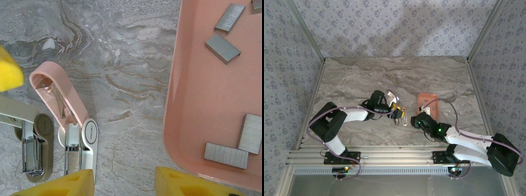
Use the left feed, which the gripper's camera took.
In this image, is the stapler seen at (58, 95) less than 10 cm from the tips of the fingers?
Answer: Yes
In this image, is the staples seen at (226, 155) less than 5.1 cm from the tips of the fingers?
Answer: No
